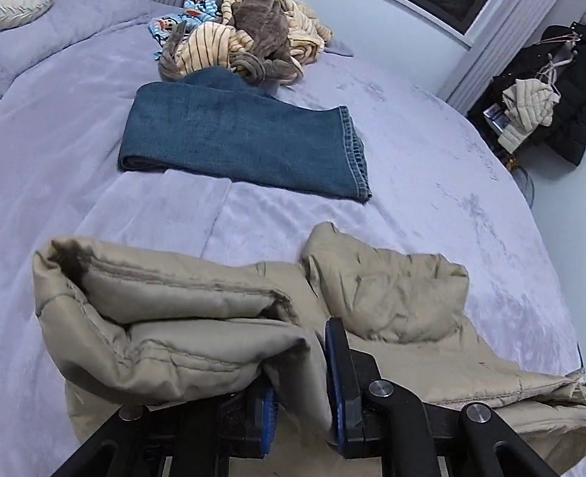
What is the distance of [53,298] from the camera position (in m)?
0.06

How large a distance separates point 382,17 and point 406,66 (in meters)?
0.32

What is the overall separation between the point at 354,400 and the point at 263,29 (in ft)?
2.31

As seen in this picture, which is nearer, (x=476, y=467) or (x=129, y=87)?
(x=476, y=467)

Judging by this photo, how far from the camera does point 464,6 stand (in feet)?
4.00

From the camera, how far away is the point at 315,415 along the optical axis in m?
0.07

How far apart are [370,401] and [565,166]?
6.569 ft

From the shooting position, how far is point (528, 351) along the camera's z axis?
0.47m

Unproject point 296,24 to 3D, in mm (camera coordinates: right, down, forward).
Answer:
(5, -541, 674)

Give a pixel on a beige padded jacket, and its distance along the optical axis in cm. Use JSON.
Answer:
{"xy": [395, 295], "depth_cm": 37.6}

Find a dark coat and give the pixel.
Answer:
(569, 84)

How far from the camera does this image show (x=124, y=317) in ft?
0.22

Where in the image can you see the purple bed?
[20,163]

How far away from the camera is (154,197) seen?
1.269 ft

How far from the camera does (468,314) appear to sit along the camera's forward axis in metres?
0.46

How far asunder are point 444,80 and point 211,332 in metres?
1.94

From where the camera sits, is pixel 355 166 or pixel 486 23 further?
pixel 486 23

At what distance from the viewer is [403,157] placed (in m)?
0.72

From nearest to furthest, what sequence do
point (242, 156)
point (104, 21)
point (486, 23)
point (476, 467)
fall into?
point (476, 467)
point (242, 156)
point (104, 21)
point (486, 23)

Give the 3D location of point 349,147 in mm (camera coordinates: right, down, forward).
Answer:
(105, -171, 576)
